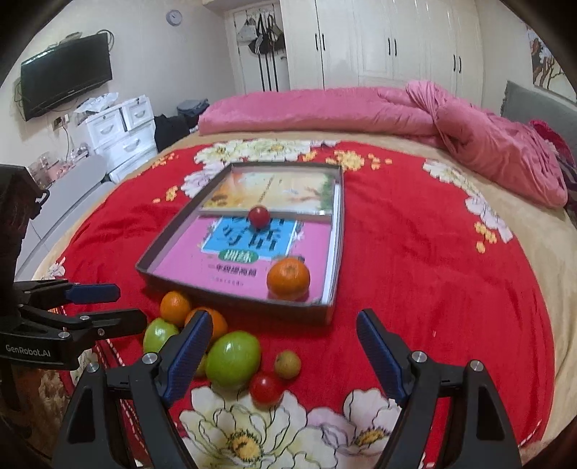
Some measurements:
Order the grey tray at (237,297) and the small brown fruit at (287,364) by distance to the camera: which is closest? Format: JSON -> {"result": "small brown fruit"}
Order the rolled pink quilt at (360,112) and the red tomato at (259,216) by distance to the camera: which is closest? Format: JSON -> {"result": "red tomato"}
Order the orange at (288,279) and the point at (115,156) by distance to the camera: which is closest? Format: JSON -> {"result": "orange at (288,279)"}
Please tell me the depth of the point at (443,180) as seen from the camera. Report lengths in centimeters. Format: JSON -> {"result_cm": 34.4}
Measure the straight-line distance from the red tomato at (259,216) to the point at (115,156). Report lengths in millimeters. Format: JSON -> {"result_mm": 1407}
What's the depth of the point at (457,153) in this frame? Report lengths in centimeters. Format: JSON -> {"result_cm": 45.2}
